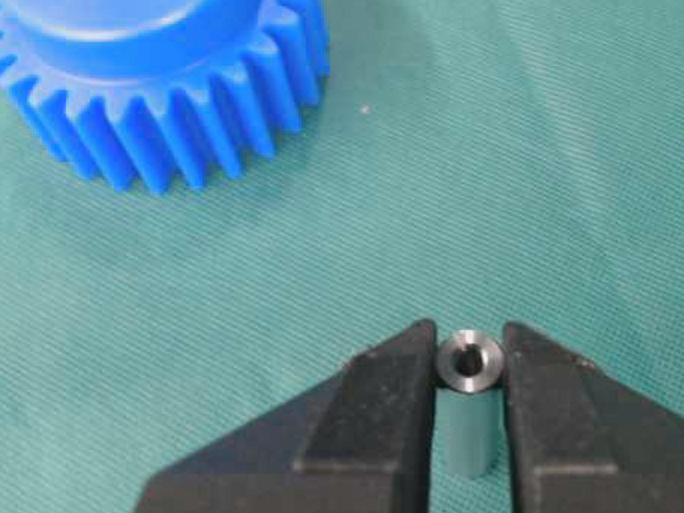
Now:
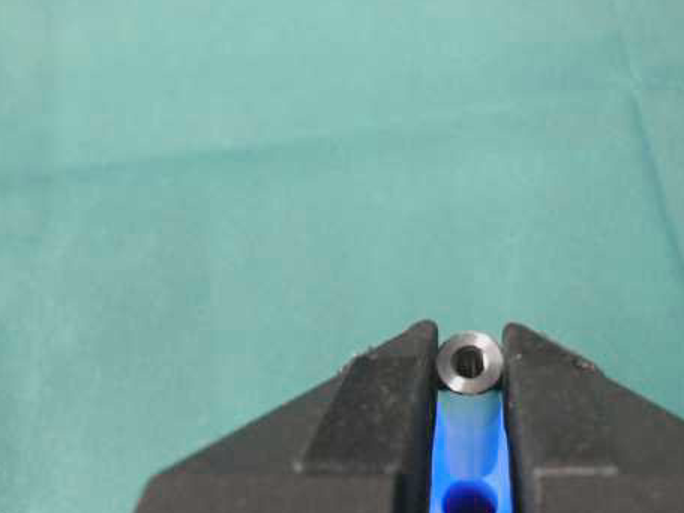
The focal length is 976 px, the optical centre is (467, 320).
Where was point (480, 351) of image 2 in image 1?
moved
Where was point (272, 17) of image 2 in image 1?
out of view
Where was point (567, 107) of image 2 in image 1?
out of view
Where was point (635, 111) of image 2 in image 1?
out of view
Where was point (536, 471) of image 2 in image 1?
on the gripper
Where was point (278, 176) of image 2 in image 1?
out of view
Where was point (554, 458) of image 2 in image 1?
on the gripper
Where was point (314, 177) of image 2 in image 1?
out of view
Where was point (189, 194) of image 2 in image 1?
out of view
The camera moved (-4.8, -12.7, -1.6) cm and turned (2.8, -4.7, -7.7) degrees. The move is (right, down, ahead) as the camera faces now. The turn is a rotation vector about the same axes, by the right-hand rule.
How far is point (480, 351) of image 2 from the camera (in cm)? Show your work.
Match in image 1: it moved, so can't triangulate
Depth by eye ≈ 14.4 cm
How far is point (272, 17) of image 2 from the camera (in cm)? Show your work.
Match in image 1: out of view, so can't triangulate
Depth by eye ≈ 38.3 cm
